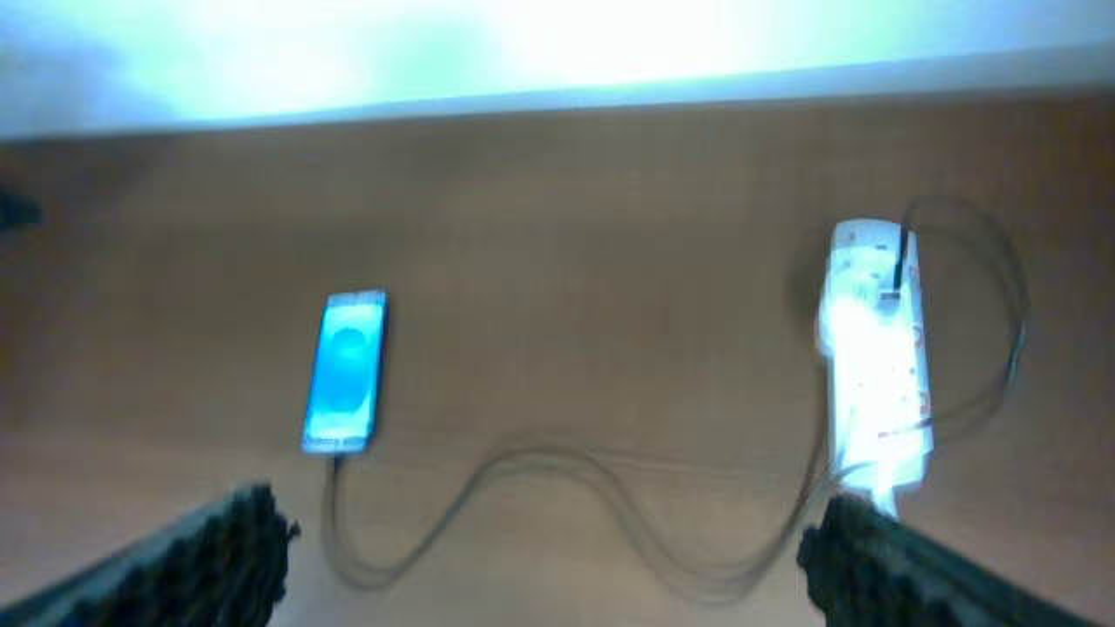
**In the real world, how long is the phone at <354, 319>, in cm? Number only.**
17.0

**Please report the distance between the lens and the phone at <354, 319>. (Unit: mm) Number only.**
603

